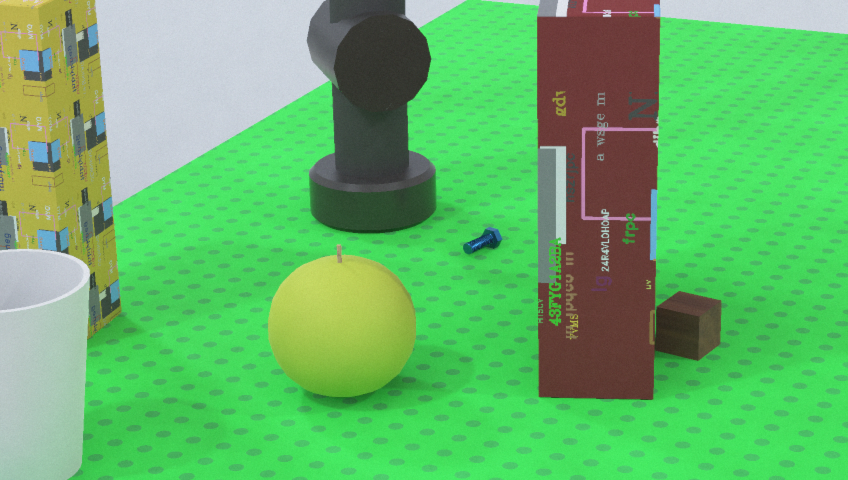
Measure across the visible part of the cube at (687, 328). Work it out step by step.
Real size ≈ 3.9 cm
Edge pixels: (687, 357), (689, 293)
Size in pixels = √((689 − 687)² + (357 − 293)²) = 64 px
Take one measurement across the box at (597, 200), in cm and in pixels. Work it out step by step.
Real size ≈ 6.2 cm
Edge pixels: (538, 200), (656, 200)
Size in pixels = 656 − 538 = 118 px
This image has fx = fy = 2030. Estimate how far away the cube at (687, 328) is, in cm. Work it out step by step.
Depth = focal length × real size / size in pixels = 2030 × 3.9 / 64 = 123.7 cm
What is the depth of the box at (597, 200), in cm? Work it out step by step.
Depth = focal length × real size / size in pixels = 2030 × 6.2 / 118 = 106.7 cm
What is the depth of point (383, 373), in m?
1.106
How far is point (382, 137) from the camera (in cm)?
136.1
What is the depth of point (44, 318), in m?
0.997
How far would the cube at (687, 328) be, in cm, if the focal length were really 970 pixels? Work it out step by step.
Depth = focal length × real size / size in pixels = 970 × 3.9 / 64 = 59.1 cm
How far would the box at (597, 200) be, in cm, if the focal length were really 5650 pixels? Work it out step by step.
Depth = focal length × real size / size in pixels = 5650 × 6.2 / 118 = 296.9 cm
